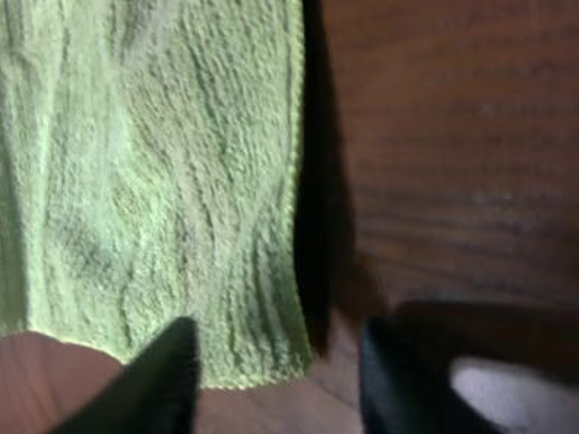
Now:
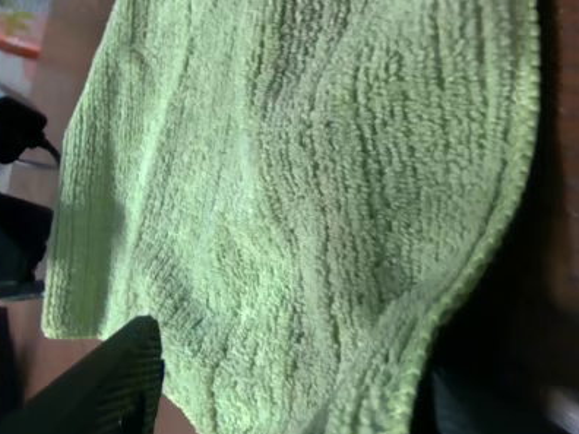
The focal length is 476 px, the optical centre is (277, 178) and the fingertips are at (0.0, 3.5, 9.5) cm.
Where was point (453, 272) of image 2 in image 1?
[281, 137]
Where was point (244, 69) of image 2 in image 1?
[102, 30]
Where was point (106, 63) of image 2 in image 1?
out of view
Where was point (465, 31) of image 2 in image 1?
out of view
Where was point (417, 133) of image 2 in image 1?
[231, 43]
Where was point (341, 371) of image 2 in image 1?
[216, 246]
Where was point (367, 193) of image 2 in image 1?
[204, 98]
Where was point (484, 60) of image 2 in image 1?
out of view
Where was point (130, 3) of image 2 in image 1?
[2, 9]
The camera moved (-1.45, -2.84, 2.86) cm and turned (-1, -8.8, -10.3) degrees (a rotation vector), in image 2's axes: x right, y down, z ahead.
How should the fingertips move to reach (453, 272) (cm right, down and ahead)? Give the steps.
In image 1: (281, 137)
Lens distortion: small
Without the rotation = (281, 137) rotated by (1, 8.8, 10.3) degrees = (363, 136)
Parallax in y = 136 − 272 = -136 px
Pixels from centre = 136 − 178 = -42 px
Depth = (focal length × move down − pixels from centre × move ahead) ÷ parallax = (476 × (-2.84) − (-42) × 2.86) ÷ (-136) = (-1351.84 − (-120.12)) ÷ (-136) = -1231.72 ÷ (-136) = 9.1 cm
Right of the camera = (x − centre x) × depth ÷ focal length = (453 − 277) × 9.1 ÷ 476 = 3.4 cm
Down from the camera = (y − centre y) × depth ÷ focal length = (272 − 178) × 9.1 ÷ 476 = 1.8 cm
From the fingertips = (right, down, depth) − fingertips = (3.4, 1.8, 9.1) − (0.0, 3.5, 9.5) = (3.4, -1.7, -0.4) cm
Would the fingertips close on that exact spot? maybe
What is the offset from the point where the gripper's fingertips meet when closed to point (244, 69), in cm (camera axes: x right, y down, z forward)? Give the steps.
In image 1: (102, 30)
Lens distortion: small
Without the rotation = (102, 30) rotated by (1, 8.8, 10.3) degrees = (209, 5)
Parallax in y = 5 − 69 = -64 px
Pixels from centre = 5 − 178 = -173 px
Depth = (focal length × move down − pixels from centre × move ahead) ÷ parallax = (476 × (-2.84) − (-173) × 2.86) ÷ (-64) = (-1351.84 − (-494.78)) ÷ (-64) = -857.06 ÷ (-64) = 13.4 cm
Right of the camera = (x − centre x) × depth ÷ focal length = (244 − 277) × 13.4 ÷ 476 = -0.9 cm
Down from the camera = (y − centre y) × depth ÷ focal length = (69 − 178) × 13.4 ÷ 476 = -3.1 cm
From the fingertips = (right, down, depth) − fingertips = (-0.9, -3.1, 13.4) − (0.0, 3.5, 9.5) = (-0.9, -6.6, 3.9) cm
Would the fingertips close on that exact spot? no
